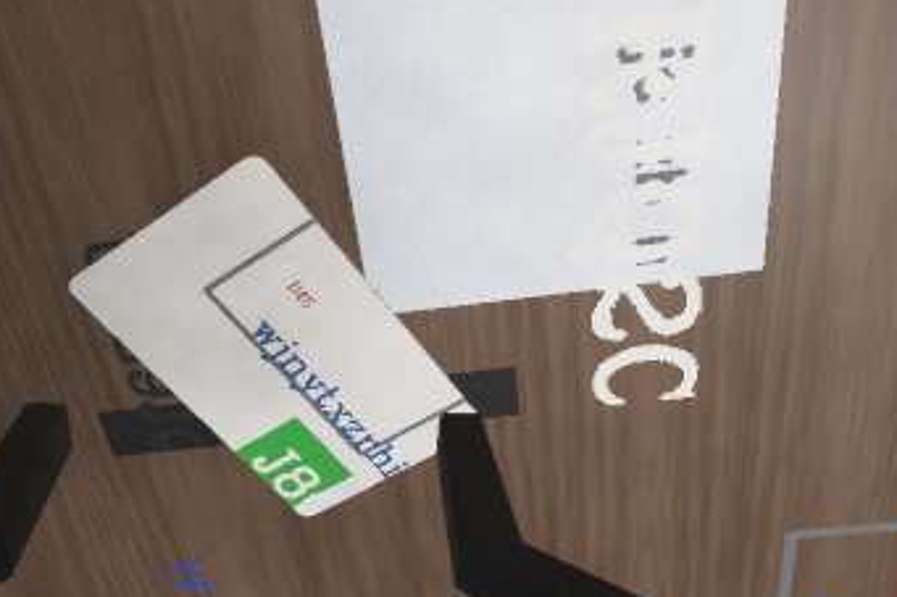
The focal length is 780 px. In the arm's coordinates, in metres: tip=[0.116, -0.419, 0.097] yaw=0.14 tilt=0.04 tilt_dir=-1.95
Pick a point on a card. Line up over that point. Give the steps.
Card: at (272, 337)
Where the gripper would land: (275, 313)
Error right in the picture: about 0.000 m
Error up in the picture: about -0.007 m
Picture right, in the arm's axes = (cos(yaw), sin(yaw)) = (cos(0.14), sin(0.14)) = (0.990, 0.140)
Picture up, in the arm's axes = (-sin(yaw), cos(yaw)) = (-0.140, 0.990)
Move = error right * picture right + error up * picture up = 0.000 * (0.990, 0.140) + (-0.007) * (-0.140, 0.990) = (0.001, -0.007) m
Target = tip + move = (0.116, -0.419) + (0.001, -0.007) = (0.117, -0.426) m
Distance to move = sqrt(0.001^2 + (-0.007)^2) = 0.007 m
Lined up before the move (within 0.02 m)? 0.007 < 0.02, so yes
